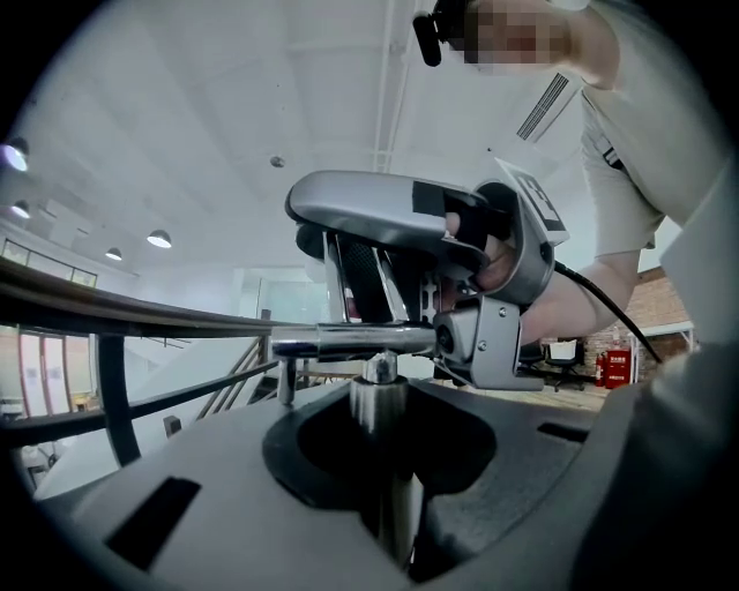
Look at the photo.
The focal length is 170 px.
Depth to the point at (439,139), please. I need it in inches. 76.7 in.
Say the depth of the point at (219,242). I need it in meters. 3.368 m.
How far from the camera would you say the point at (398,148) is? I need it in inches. 86.1 in.
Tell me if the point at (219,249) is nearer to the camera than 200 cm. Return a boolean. False
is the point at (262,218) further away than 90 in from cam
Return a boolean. True
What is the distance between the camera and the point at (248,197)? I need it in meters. 3.170 m.
